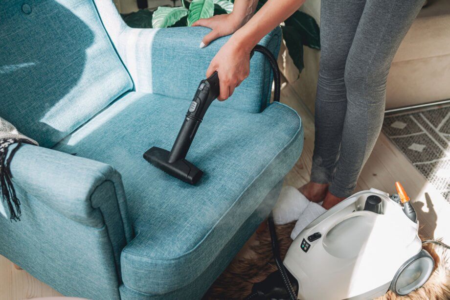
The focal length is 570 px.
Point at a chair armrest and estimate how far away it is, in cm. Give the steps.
Pixel: (191, 65)
Edges: (119, 50), (270, 80)
Span in the image = √((270 - 119)² + (80 - 50)²) = 154 px
Physical span ≈ 42.8 cm
Distance = focal length · physical span / span in the image = 570 · 42.8 / 154 = 158.4 cm
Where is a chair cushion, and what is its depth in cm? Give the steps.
Pixel: (174, 201)
Edges: (131, 213), (297, 115)
Span in the image = √((297 - 131)² + (213 - 115)²) = 193 px
Physical span ≈ 46.7 cm
Distance = focal length · physical span / span in the image = 570 · 46.7 / 193 = 137.9 cm
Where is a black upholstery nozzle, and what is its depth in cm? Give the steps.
Pixel: (194, 121)
Edges: (160, 168), (267, 49)
Span in the image = √((267 - 160)² + (168 - 49)²) = 160 px
Physical span ≈ 38.0 cm
Distance = focal length · physical span / span in the image = 570 · 38.0 / 160 = 135.4 cm
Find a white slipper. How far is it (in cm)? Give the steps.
Pixel: (289, 205)
Edges: (277, 224), (299, 191)
Span in the image = √((299 - 277)² + (224 - 191)²) = 40 px
Physical span ≈ 12.2 cm
Distance = focal length · physical span / span in the image = 570 · 12.2 / 40 = 173.8 cm
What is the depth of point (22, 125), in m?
1.427
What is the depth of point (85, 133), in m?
1.525
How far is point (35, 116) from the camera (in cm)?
145.4
